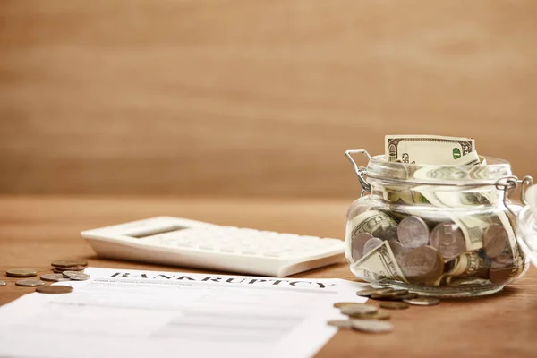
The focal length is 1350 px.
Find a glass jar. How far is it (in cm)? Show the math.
Position in the image: (433, 226)
Endpoints: (347, 216), (515, 237)
Apparent span = sqrt((515 - 347)^2 + (237 - 216)^2) = 169 px
Physical span ≈ 10.1 cm
Depth = focal length * physical span / apparent span = 1350 * 10.1 / 169 = 80.7 cm
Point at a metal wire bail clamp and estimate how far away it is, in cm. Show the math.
Position in the image: (360, 169)
Endpoints: (354, 149), (366, 191)
Apparent span = sqrt((366 - 354)^2 + (191 - 149)^2) = 44 px
Physical span ≈ 2.8 cm
Depth = focal length * physical span / apparent span = 1350 * 2.8 / 44 = 85.9 cm
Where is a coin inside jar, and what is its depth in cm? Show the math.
Position in the image: (421, 264)
Endpoints: (397, 259), (443, 268)
Apparent span = sqrt((443 - 397)^2 + (268 - 259)^2) = 47 px
Physical span ≈ 2.7 cm
Depth = focal length * physical span / apparent span = 1350 * 2.7 / 47 = 77.6 cm
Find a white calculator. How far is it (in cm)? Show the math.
Position in the image: (213, 247)
Endpoints: (82, 236), (342, 256)
Apparent span = sqrt((342 - 82)^2 + (256 - 236)^2) = 261 px
Physical span ≈ 17.7 cm
Depth = focal length * physical span / apparent span = 1350 * 17.7 / 261 = 91.6 cm
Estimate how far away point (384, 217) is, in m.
0.814
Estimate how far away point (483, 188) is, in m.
0.818
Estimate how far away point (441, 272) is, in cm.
79.3
